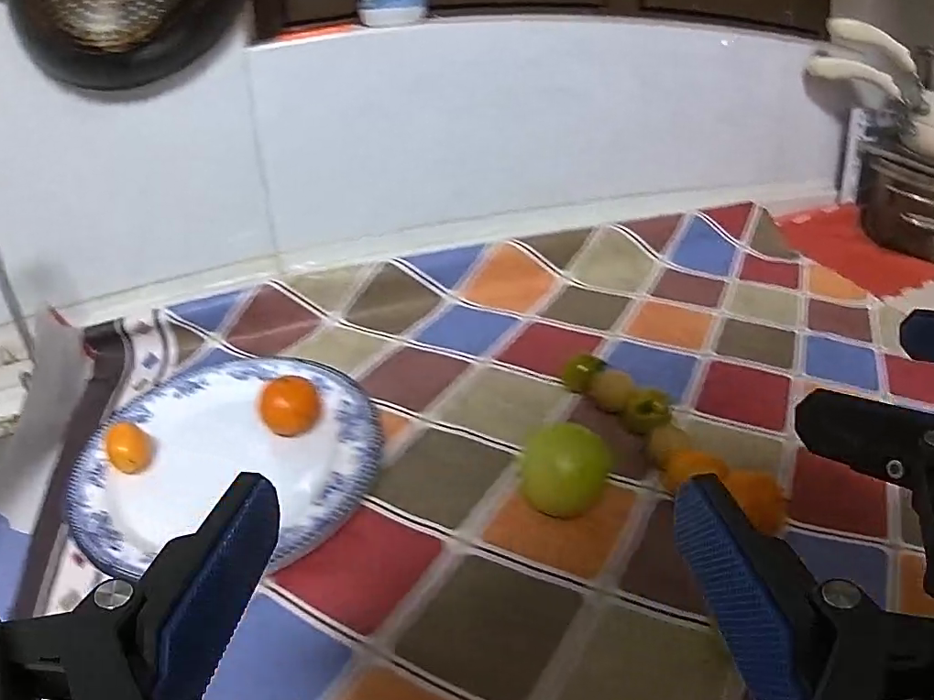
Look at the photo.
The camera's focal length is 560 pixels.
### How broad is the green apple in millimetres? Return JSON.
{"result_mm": 48}

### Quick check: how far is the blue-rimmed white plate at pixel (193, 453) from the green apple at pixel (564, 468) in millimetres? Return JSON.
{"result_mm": 241}

